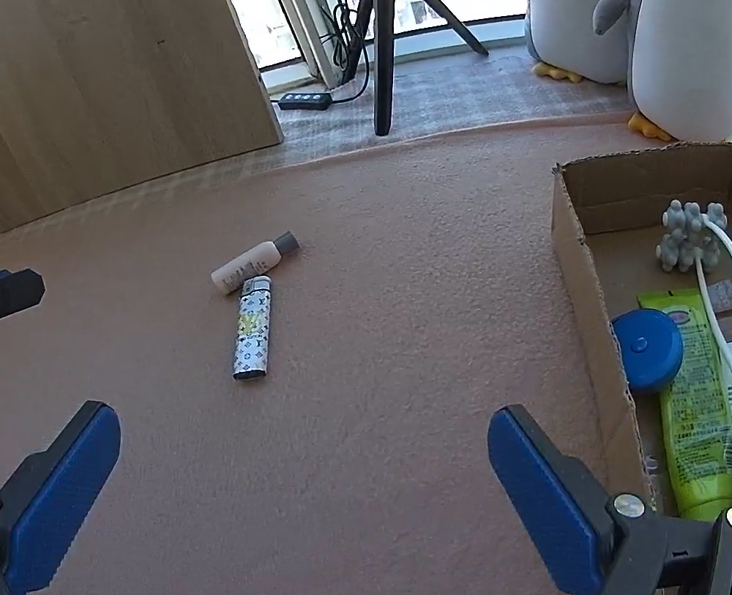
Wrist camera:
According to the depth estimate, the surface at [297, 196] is 15.5 in from the camera.
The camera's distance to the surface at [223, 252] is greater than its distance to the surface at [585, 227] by 3.7 in.
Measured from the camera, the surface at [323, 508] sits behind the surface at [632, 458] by 2.8 in.
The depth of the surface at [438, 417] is 9.7 in.
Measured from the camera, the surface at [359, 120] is 17.7 in away.
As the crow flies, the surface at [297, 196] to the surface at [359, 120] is 4.9 in.
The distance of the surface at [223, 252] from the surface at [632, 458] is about 13.3 in.
